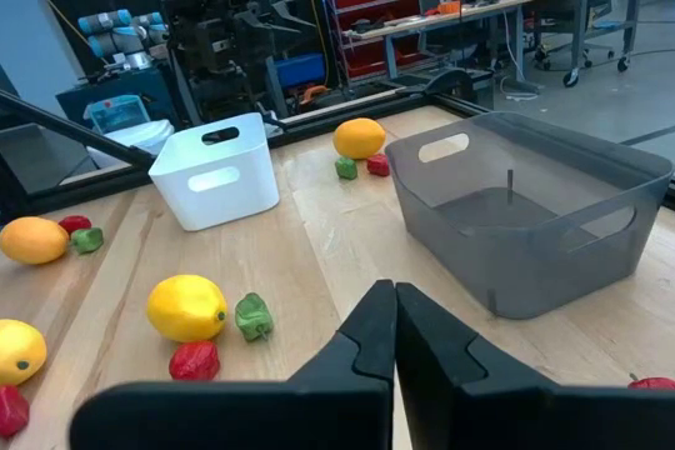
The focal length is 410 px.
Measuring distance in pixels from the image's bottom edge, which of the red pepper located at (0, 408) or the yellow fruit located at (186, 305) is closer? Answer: The red pepper
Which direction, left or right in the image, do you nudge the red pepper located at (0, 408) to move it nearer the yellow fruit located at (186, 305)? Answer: Right
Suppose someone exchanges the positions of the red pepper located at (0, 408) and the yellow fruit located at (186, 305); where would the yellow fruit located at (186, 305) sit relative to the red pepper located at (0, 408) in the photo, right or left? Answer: Left
